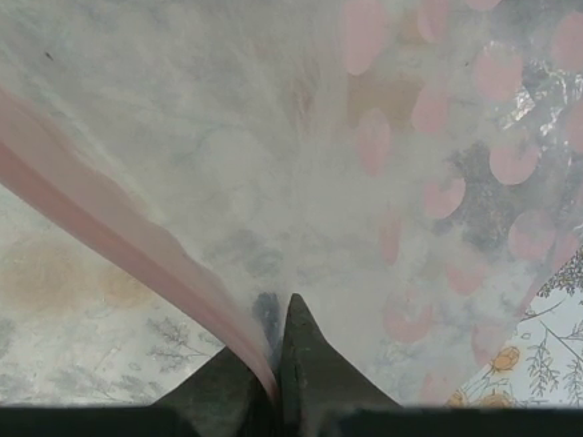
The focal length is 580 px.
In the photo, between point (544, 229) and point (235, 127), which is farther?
point (544, 229)

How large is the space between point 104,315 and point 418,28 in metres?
0.218

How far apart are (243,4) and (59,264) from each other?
0.502 feet

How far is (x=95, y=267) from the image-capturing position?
0.936 ft

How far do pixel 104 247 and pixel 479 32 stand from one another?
22.4 centimetres

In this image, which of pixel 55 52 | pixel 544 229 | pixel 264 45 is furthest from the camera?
pixel 544 229

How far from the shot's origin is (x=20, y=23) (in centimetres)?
24.7

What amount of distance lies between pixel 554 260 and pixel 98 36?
11.66 inches

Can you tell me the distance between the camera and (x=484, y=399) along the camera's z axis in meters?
0.384

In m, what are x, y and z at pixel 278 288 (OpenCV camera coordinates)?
(-0.008, 0.039, 0.317)

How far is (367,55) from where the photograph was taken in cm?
29.5

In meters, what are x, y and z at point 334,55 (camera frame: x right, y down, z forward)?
(0.021, -0.081, 0.290)

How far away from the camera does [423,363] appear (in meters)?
0.360

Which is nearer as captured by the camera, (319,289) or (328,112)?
(328,112)

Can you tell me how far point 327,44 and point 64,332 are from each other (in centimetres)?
19.6

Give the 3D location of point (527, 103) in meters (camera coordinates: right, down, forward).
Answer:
(0.133, -0.065, 0.329)

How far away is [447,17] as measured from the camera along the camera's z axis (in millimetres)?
302

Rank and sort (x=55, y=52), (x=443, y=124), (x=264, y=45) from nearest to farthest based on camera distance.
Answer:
(x=55, y=52) < (x=264, y=45) < (x=443, y=124)

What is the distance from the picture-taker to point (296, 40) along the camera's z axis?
283 millimetres

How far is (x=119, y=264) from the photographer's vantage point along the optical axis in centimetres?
28.6

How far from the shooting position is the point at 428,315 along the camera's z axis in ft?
1.151

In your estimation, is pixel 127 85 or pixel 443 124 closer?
pixel 127 85

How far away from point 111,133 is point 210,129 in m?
0.047
